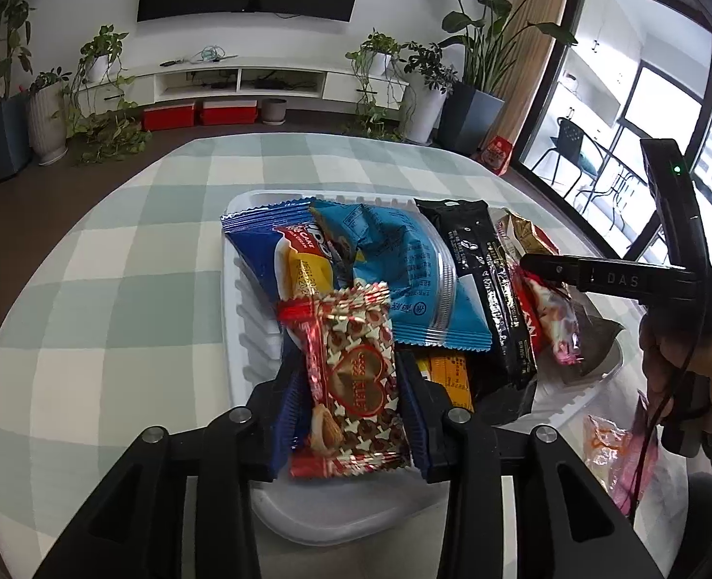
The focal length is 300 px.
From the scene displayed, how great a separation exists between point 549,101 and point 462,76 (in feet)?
3.146

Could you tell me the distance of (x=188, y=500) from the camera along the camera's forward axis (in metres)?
0.087

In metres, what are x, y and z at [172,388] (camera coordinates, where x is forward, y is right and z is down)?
(0.117, -0.087, 0.048)

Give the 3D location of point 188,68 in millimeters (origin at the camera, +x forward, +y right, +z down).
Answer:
(1063, -878, -1160)

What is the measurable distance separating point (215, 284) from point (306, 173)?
0.158 m

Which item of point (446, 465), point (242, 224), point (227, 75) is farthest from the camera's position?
point (227, 75)

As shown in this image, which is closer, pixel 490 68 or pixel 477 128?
pixel 490 68

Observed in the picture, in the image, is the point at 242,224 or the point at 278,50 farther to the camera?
the point at 278,50

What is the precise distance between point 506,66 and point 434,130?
31.89 inches

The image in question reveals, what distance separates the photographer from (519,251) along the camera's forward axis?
21.1 centimetres

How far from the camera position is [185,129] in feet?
4.465

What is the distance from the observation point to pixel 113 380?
107 millimetres

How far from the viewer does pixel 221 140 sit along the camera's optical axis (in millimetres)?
281

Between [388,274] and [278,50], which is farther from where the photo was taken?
[278,50]

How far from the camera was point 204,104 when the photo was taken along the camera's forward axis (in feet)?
4.415

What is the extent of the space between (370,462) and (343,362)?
3.7 centimetres

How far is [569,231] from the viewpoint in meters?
0.373

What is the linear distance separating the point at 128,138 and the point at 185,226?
63.57 inches

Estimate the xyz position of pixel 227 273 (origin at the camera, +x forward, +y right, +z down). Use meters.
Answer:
(0.132, -0.061, -0.007)

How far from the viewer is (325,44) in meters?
1.455

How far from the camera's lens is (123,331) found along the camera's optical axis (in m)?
0.125

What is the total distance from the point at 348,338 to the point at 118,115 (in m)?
1.858

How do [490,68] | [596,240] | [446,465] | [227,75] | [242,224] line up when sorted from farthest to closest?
[596,240]
[490,68]
[227,75]
[242,224]
[446,465]
